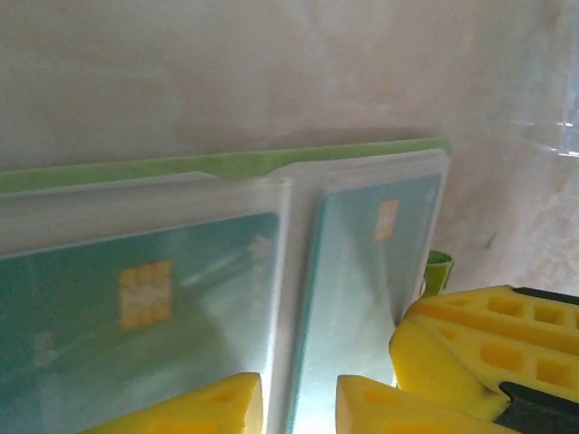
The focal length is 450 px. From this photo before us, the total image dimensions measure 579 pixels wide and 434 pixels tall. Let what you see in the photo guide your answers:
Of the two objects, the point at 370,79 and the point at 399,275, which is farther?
the point at 399,275

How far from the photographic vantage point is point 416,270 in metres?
0.138

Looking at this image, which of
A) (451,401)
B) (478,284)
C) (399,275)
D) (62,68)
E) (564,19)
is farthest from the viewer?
(478,284)

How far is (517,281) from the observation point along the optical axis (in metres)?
0.255

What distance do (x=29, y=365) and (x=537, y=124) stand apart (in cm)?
20.7

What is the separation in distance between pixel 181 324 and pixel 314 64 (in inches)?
2.36

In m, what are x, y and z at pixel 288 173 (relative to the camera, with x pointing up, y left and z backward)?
(0.009, 0.000, -0.098)

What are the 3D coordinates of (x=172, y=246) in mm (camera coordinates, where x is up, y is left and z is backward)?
(-5, 21, -81)

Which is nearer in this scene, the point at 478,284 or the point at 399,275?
the point at 399,275

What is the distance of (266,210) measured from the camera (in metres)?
0.096

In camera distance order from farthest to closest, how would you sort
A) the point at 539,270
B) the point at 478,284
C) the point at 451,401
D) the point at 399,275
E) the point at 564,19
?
1. the point at 539,270
2. the point at 478,284
3. the point at 564,19
4. the point at 399,275
5. the point at 451,401

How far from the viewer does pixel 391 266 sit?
0.418 ft

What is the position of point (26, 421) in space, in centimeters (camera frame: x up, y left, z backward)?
(-3.4, 4.3, -7.2)

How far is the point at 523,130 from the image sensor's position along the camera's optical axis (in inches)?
7.29

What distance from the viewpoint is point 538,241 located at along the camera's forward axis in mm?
259

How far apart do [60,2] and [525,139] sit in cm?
18.6

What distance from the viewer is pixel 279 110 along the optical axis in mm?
91

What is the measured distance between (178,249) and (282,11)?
4.8cm

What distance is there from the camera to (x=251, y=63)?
83 millimetres

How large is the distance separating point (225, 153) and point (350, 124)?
3.6 centimetres

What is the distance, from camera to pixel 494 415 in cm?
9.6

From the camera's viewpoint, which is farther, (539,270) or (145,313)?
(539,270)

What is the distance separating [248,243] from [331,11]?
0.051 m
